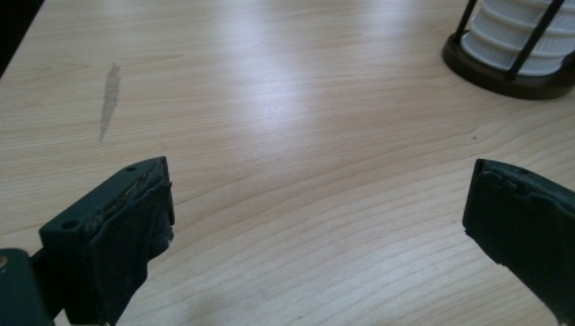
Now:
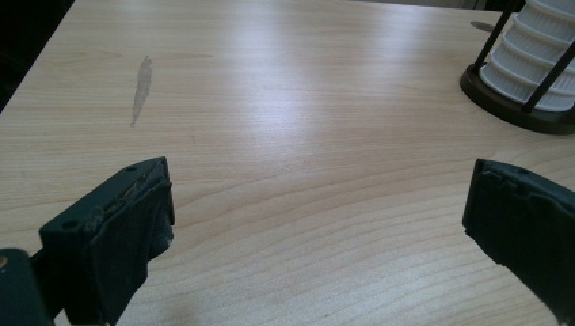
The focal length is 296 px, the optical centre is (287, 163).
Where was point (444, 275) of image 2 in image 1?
[422, 262]
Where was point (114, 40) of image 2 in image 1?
[80, 49]
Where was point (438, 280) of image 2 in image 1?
[416, 269]
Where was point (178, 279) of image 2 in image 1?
[150, 295]
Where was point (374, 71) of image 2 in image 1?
[352, 52]
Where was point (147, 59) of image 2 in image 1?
[114, 66]
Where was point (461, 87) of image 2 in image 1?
[444, 59]
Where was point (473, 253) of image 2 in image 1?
[452, 237]
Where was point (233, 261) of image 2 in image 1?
[206, 271]
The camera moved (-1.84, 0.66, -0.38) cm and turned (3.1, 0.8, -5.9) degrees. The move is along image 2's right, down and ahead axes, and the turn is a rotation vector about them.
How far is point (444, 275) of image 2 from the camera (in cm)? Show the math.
Same point in image 1: (422, 262)
Lens distortion: small
With the camera's turn undone = (422, 262) rotated by (-3.1, -0.8, 5.9) degrees = (408, 293)
Shift in x = 408 − 444 = -36 px
Pixels from centre = 408 − 287 = 121 px
Depth = (focal length × move right − pixels from centre × move ahead) ÷ shift = (296 × (-1.84) − 121 × (-0.38)) ÷ (-36) = (-544.64 − (-45.98)) ÷ (-36) = -498.66 ÷ (-36) = 13.9 cm
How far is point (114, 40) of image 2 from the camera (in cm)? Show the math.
Same point in image 1: (80, 49)
Lens distortion: small
With the camera's turn undone = (80, 49) rotated by (-3.1, -0.8, 5.9) degrees = (90, 46)
Shift in x = 90 − 114 = -24 px
Pixels from centre = 90 − 287 = -197 px
Depth = (focal length × move right − pixels from centre × move ahead) ÷ shift = (296 × (-1.84) − (-197) × (-0.38)) ÷ (-24) = (-544.64 − 74.86) ÷ (-24) = -619.5 ÷ (-24) = 25.8 cm
